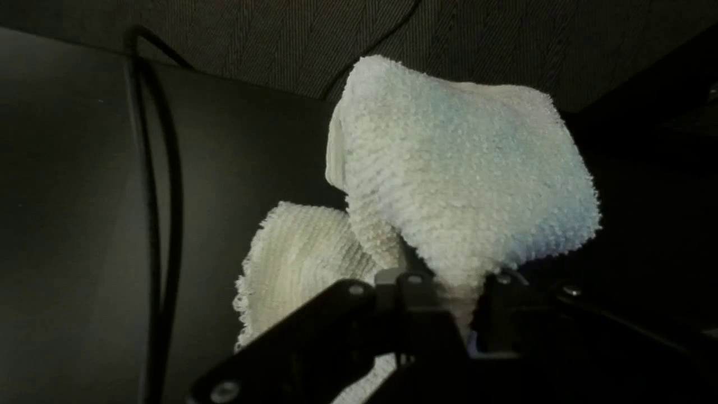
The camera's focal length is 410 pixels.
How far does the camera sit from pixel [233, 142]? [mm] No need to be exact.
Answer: around 279 mm
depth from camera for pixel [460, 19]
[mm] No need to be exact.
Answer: around 1023 mm
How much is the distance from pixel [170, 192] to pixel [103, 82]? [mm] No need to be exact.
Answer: around 93 mm
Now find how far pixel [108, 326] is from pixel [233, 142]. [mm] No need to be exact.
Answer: around 153 mm
